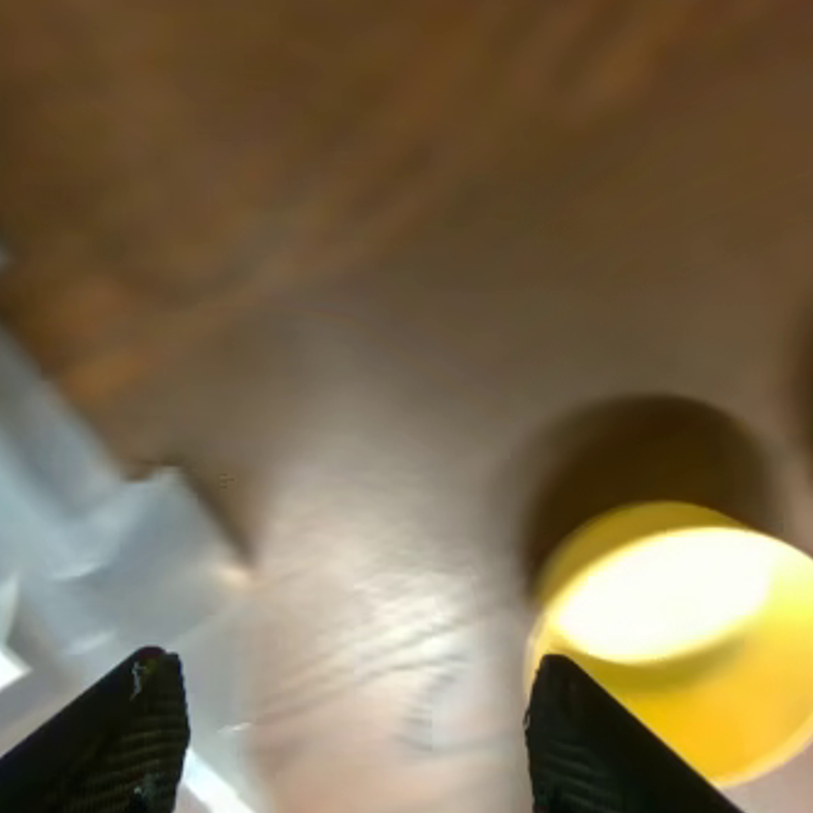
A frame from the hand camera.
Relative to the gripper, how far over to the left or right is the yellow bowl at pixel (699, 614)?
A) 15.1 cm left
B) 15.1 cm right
B
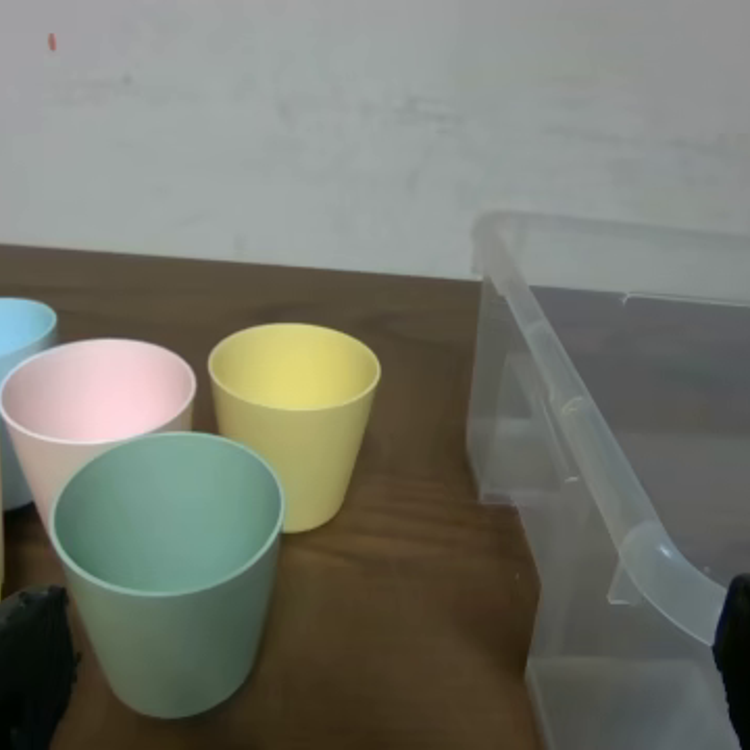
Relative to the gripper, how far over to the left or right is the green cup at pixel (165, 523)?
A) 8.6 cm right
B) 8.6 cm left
B
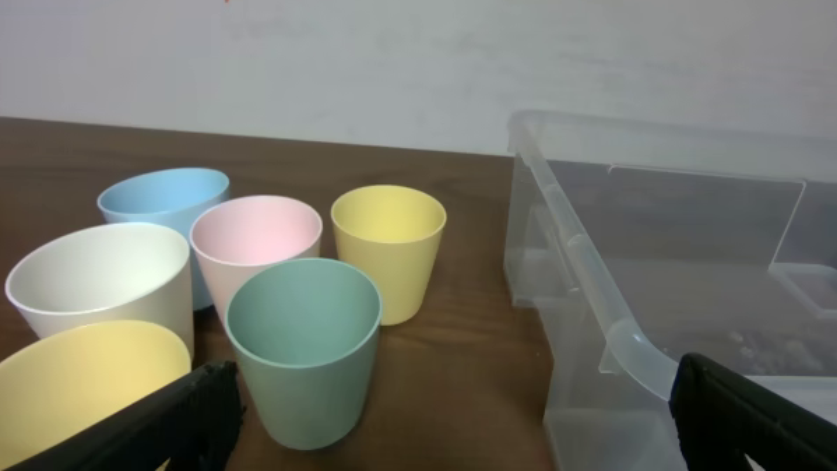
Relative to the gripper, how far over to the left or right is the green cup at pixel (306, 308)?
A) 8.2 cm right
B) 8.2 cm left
B
